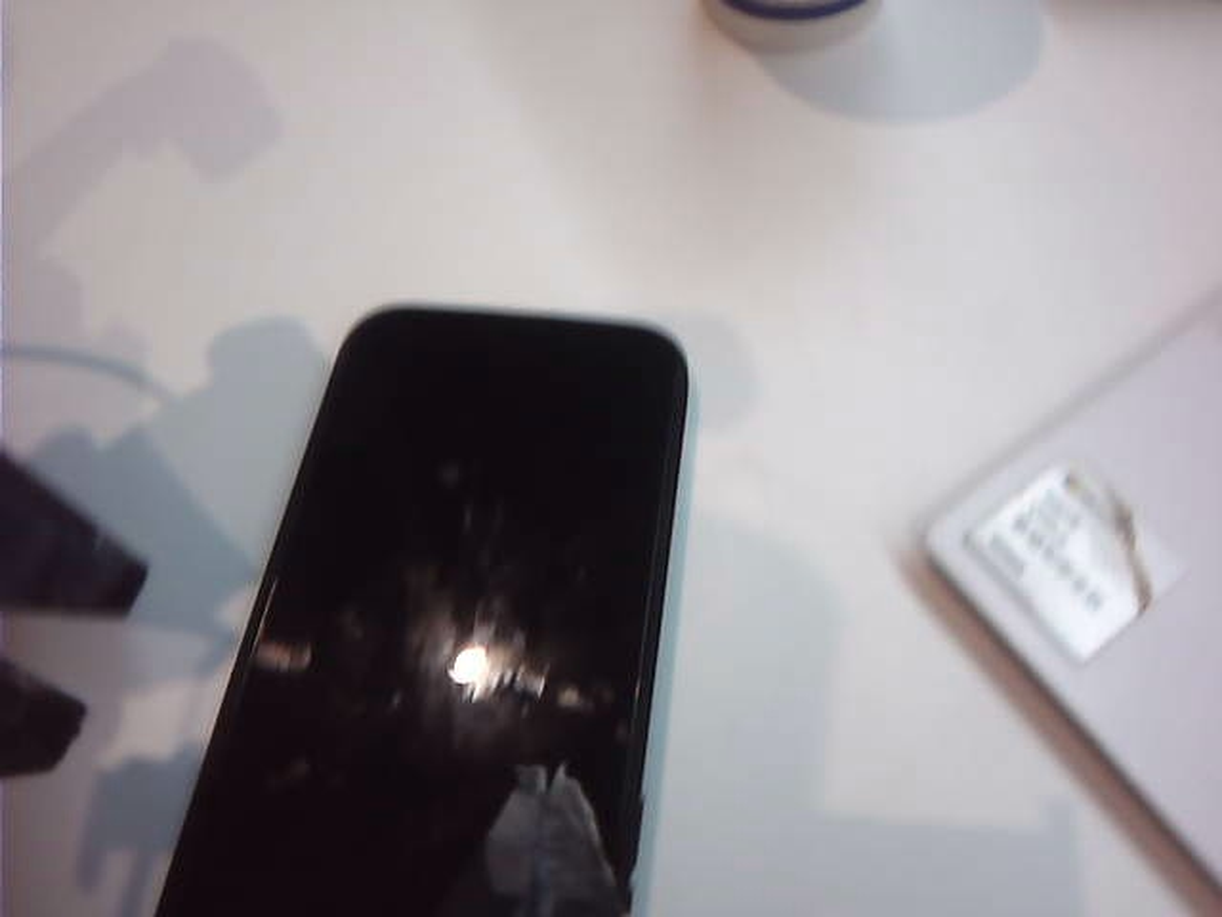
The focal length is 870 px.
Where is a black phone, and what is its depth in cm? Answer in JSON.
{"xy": [426, 753], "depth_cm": 15.9}
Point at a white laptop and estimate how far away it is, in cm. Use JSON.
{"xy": [1083, 549], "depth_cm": 16.8}
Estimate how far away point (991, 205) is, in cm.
21.0
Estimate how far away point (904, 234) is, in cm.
20.9
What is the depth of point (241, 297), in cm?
21.7
